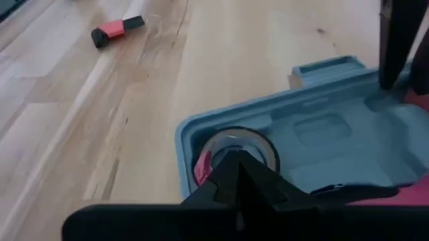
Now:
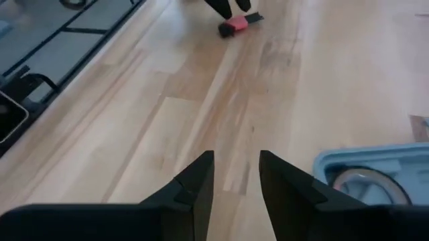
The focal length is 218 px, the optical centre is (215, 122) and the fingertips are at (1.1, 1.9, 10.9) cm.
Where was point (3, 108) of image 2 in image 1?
out of view
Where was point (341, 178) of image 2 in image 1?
[210, 143]
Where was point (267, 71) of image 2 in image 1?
[150, 57]
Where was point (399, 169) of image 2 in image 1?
[270, 122]
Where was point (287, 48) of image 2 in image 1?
[174, 30]
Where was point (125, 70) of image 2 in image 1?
out of view
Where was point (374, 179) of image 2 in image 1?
[245, 139]
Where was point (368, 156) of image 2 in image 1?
[238, 115]
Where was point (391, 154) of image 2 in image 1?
[262, 109]
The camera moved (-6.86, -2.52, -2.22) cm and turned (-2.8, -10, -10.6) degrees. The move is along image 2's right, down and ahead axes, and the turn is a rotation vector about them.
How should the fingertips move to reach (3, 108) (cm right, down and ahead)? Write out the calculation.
In image 1: out of view, so can't triangulate
Depth by eye: about 21.3 cm
Right of the camera: about -21.0 cm
Down from the camera: about -1.4 cm
From the fingertips = (right, down, depth) - fingertips = (-21.0, -1.4, 21.3) - (1.1, 1.9, 10.9) = (-22.1, -3.3, 10.4) cm
Is that point where the fingertips would close? no
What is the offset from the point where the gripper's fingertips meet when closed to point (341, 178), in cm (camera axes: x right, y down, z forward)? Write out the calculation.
In image 1: (210, 143)
Lens distortion: small
Corrected for the turn = (210, 143) rotated by (2.8, 10, 10.6) degrees = (245, 135)
Shift in x = 245 - 341 = -96 px
Pixels from centre = 245 - 215 = 30 px
Depth = (focal length * move right - pixels from centre * move ahead) / shift = (218 * (-6.86) - 30 * (-2.22)) / (-96) = (-1495.48 - (-66.6)) / (-96) = -1428.88 / (-96) = 14.9 cm
Right of the camera = (x - centre x) * depth / focal length = (341 - 215) * 14.9 / 218 = 8.6 cm
Down from the camera = (y - centre y) * depth / focal length = (178 - 122) * 14.9 / 218 = 3.8 cm
From the fingertips = (right, down, depth) - fingertips = (8.6, 3.8, 14.9) - (1.1, 1.9, 10.9) = (7.5, 1.9, 4.0) cm
Is that point where the fingertips would close? no
